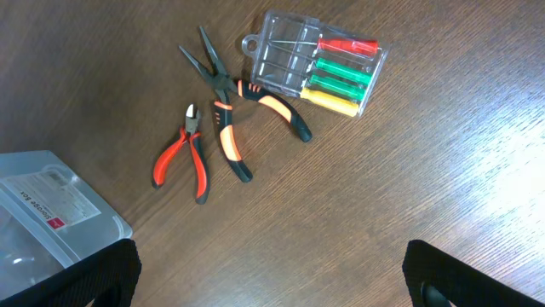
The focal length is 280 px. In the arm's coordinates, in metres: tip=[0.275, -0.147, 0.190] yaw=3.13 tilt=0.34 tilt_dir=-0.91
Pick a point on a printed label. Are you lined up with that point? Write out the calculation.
Printed label: at (55, 200)
Spot straight below the gripper: (312, 156)
Error right in the image: about -0.279 m
Error up in the image: about -0.054 m
Image right, in the arm's axes = (cos(yaw), sin(yaw)) = (cos(3.13), sin(3.13)) = (-1.000, 0.012)
Image up, in the arm's axes = (-sin(yaw), cos(yaw)) = (-0.012, -1.000)
Move = error right * image right + error up * image up = -0.279 * (-1.000, 0.012) + (-0.054) * (-0.012, -1.000) = (0.280, 0.051) m
Target = tip + move = (0.275, -0.147) + (0.280, 0.051) = (0.555, -0.096) m
Distance to move = sqrt(0.280^2 + 0.051^2) = 0.285 m
Lined up (within 0.02 m)? 0.285 >= 0.02, so no
